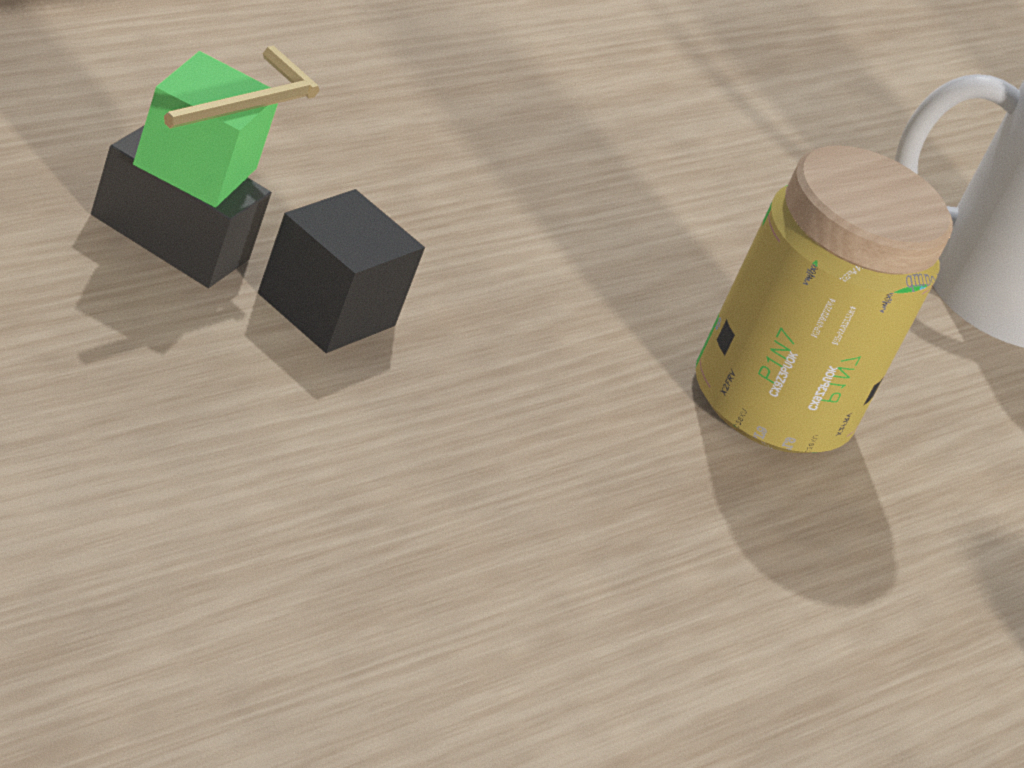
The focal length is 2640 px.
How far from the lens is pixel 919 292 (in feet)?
3.184

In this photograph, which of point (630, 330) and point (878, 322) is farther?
point (630, 330)

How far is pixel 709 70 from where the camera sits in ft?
4.028

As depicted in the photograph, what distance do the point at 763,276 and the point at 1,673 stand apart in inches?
13.12

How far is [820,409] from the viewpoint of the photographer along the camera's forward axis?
39.10 inches

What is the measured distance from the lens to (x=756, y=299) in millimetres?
983

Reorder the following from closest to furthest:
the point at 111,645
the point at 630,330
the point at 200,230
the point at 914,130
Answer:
the point at 111,645 < the point at 200,230 < the point at 630,330 < the point at 914,130

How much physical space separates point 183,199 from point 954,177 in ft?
1.377

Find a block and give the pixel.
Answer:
(178, 216)

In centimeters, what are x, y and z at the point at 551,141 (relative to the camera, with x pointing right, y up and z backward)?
(1.7, 10.4, -113.3)

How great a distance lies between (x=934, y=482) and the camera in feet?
3.378

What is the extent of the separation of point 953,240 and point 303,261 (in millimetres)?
316

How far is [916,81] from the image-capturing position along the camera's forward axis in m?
1.287

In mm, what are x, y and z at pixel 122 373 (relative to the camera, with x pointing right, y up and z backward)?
(-136, 4, -920)

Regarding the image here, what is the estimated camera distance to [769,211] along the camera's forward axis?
0.981 m

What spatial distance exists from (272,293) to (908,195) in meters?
0.238

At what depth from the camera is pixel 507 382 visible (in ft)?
3.245

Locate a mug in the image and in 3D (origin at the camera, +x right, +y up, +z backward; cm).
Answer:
[983, 211], at (19.9, 7.3, -111.3)

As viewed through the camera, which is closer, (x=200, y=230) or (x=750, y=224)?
(x=200, y=230)
